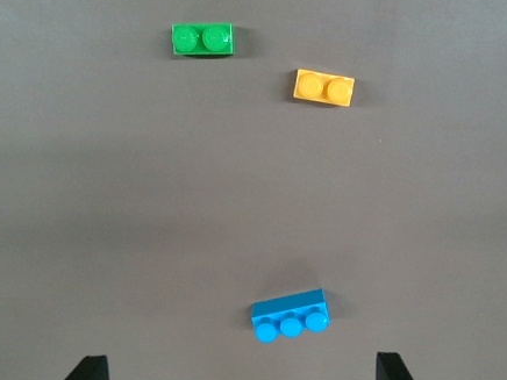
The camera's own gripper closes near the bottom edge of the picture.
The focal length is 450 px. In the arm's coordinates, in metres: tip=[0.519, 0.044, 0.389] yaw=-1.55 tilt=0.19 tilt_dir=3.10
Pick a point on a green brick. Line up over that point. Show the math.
Green brick: pixel (193, 38)
Where the gripper would land: (268, 154)
Offset right in the image ≈ -0.072 m
Offset up in the image ≈ 0.131 m
Image right, in the arm's axes = (cos(yaw), sin(yaw)) = (cos(-1.55), sin(-1.55)) = (0.021, -1.000)
Image up, in the arm's axes = (-sin(yaw), cos(yaw)) = (1.000, 0.021)
Move = offset right × image right + offset up × image up = -0.072 × (0.021, -1.000) + 0.131 × (1.000, 0.021) = (0.129, 0.075) m
Goal = tip + move = (0.519, 0.044) + (0.129, 0.075) = (0.648, 0.119) m
Distance to move = √(0.129² + 0.075²) = 0.149 m
Already lined up (within 0.02 m)? 0.149 ≥ 0.02, so no
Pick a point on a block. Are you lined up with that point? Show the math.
Block: pixel (286, 315)
Where the gripper would land: (268, 154)
Offset right in the image ≈ 0.019 m
Offset up in the image ≈ -0.194 m
Image right, in the arm's axes = (cos(yaw), sin(yaw)) = (cos(-1.55), sin(-1.55)) = (0.021, -1.000)
Image up, in the arm's axes = (-sin(yaw), cos(yaw)) = (1.000, 0.021)
Move = offset right × image right + offset up × image up = 0.019 × (0.021, -1.000) + (-0.194) × (1.000, 0.021) = (-0.194, -0.023) m
Goal = tip + move = (0.519, 0.044) + (-0.194, -0.023) = (0.325, 0.021) m
Distance to move = √((-0.194)² + (-0.023)²) = 0.195 m
Lined up (within 0.02 m)? 0.195 ≥ 0.02, so no
